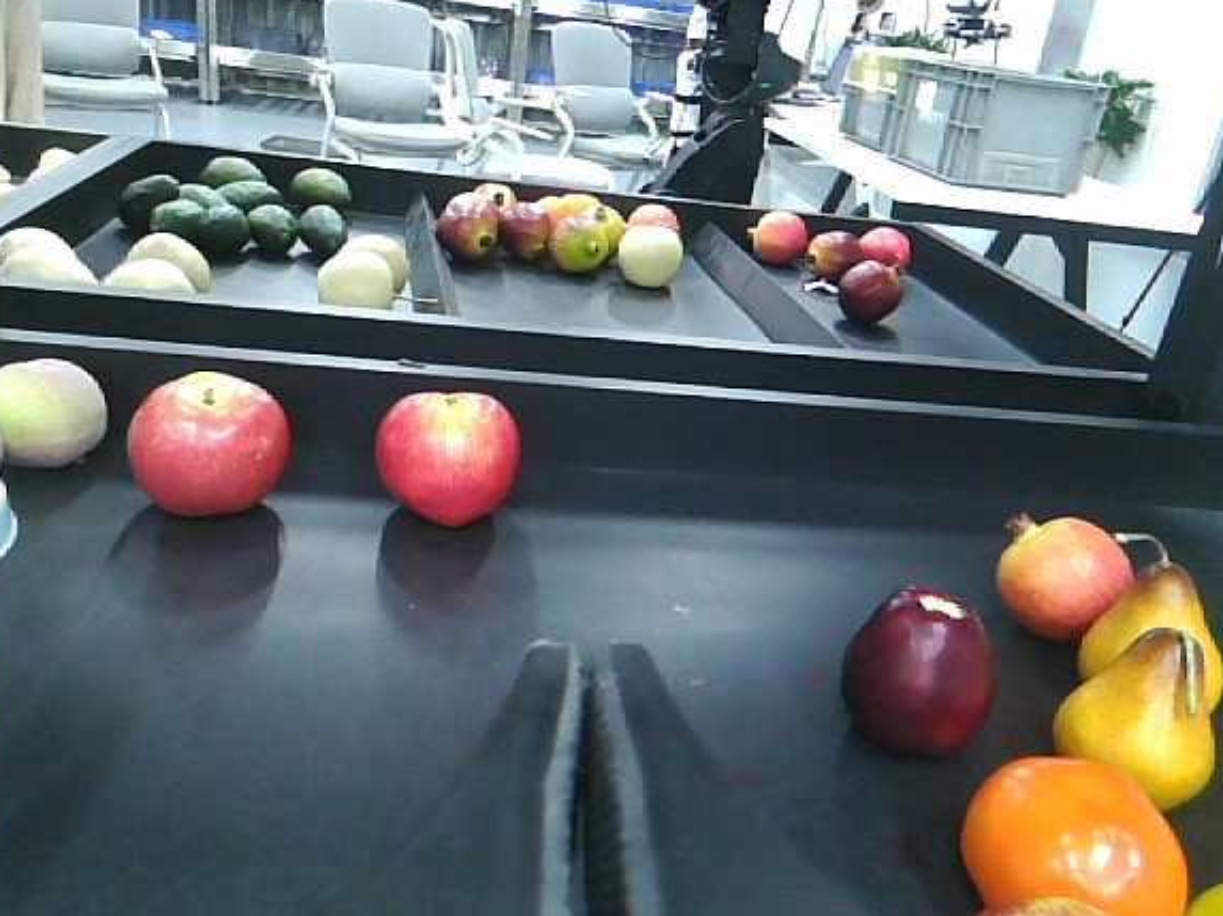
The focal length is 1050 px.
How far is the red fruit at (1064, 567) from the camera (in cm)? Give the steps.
True size ≈ 7.8 cm
Endpoints: (1062, 639), (1067, 518)
Apparent size = √((1067 − 1062)² + (639 − 518)²) = 121 px
Distance = focal length × true size ÷ apparent size = 1050 × 7.8 ÷ 121 = 67.7 cm
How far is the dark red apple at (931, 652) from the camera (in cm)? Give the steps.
True size ≈ 8.4 cm
Endpoints: (885, 746), (957, 601)
Apparent size = √((957 − 885)² + (746 − 601)²) = 162 px
Distance = focal length × true size ÷ apparent size = 1050 × 8.4 ÷ 162 = 54.4 cm
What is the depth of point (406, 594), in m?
0.650
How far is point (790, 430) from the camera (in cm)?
86.1
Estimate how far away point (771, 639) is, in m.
0.656
